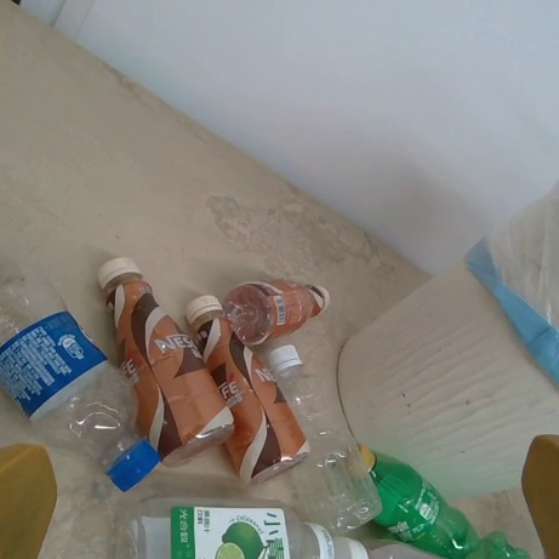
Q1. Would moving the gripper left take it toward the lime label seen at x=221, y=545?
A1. Yes.

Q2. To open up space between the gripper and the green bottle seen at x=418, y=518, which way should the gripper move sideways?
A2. Left.

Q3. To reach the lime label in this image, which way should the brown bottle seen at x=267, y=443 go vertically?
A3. Down.

